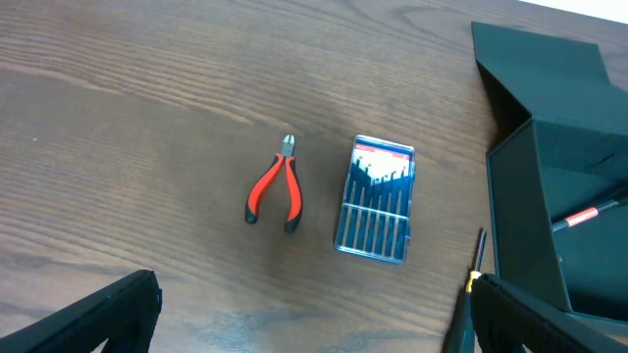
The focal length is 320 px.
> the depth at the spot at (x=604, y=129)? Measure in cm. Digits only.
32.1
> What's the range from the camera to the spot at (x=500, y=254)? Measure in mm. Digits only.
326
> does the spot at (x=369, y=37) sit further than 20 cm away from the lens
Yep.
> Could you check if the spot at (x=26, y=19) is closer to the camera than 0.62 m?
Yep.
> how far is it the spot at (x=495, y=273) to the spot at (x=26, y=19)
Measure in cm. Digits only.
63.8
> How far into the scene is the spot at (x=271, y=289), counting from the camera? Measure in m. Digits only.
0.296
